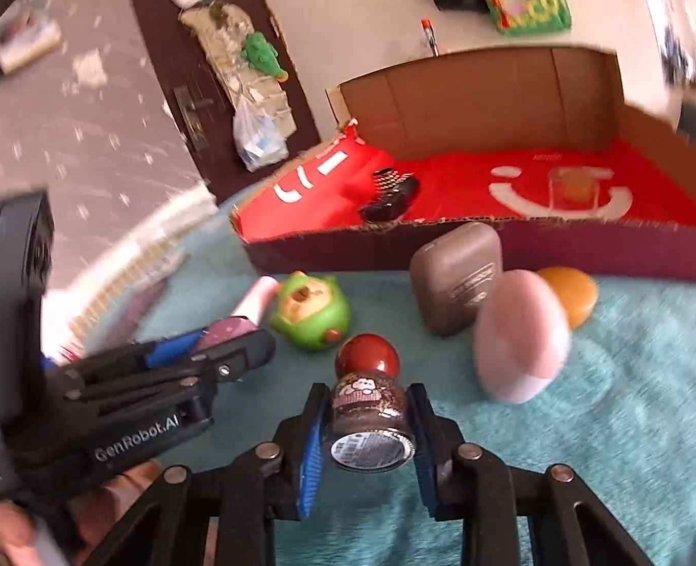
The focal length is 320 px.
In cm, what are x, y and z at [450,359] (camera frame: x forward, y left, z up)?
(13.7, -4.7, -3.5)

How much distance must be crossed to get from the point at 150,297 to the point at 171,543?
378 mm

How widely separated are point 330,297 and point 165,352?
0.101m

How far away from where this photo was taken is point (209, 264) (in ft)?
1.179

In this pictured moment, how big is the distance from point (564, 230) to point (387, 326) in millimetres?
108

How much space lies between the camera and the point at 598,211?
0.594ft

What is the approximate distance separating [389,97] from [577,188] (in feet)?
0.883

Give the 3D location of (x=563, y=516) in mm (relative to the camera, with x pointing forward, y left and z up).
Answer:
(42, -47, -50)

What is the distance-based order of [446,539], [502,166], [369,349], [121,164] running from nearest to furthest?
[446,539] → [369,349] → [502,166] → [121,164]

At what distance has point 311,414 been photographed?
9.2 centimetres

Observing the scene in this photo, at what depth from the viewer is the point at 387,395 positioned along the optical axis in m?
0.097

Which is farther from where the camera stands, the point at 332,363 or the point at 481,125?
the point at 481,125

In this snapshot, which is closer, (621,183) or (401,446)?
(401,446)

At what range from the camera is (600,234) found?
115mm

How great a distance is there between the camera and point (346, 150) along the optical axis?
38.6cm

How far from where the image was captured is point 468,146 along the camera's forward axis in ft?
1.166

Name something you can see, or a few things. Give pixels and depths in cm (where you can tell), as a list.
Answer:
- small glittery bottle (366, 398): 9.4 cm
- grey-brown case (455, 281): 13.0 cm
- small glass (573, 189)
- orange disc (570, 293): 11.7 cm
- teal blanket (621, 444): 7.0 cm

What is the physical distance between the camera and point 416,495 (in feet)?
0.298
